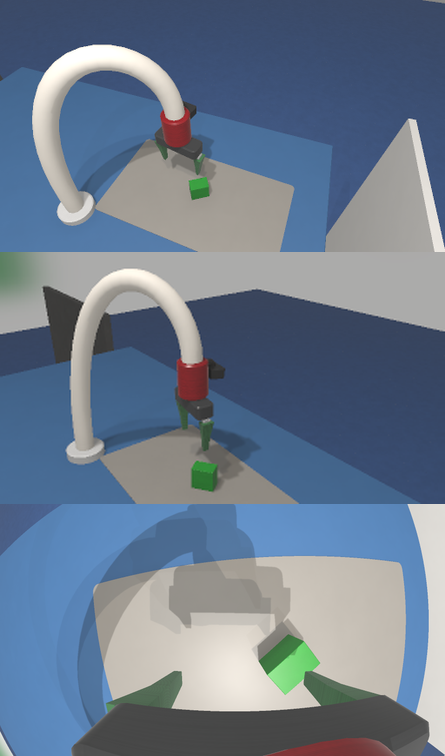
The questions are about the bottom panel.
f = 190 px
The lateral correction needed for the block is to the right.
